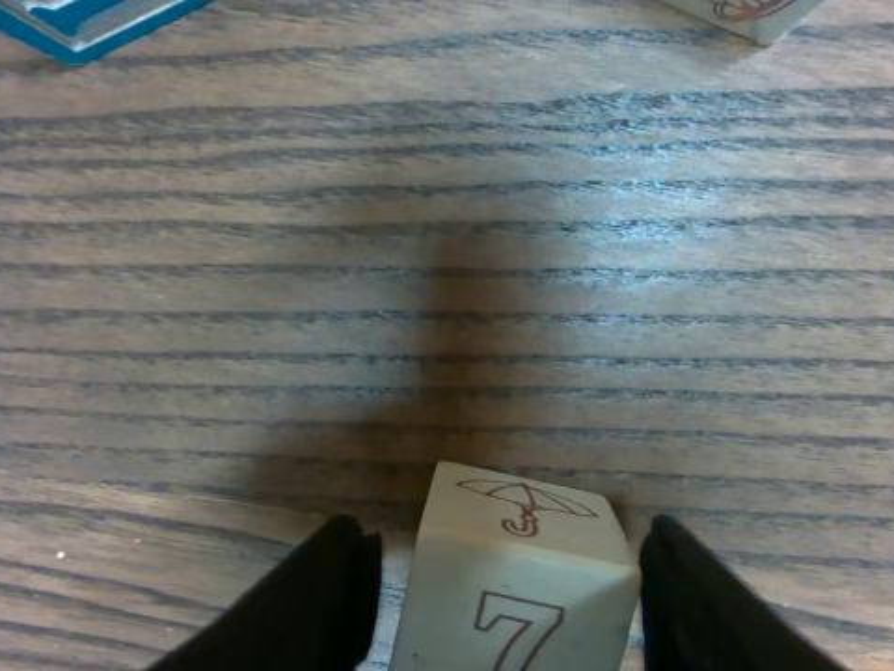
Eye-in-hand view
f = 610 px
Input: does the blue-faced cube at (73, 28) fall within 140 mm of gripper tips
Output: Yes
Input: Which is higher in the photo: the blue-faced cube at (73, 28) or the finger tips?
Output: The blue-faced cube at (73, 28)
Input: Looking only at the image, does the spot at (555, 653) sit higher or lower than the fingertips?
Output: Lower
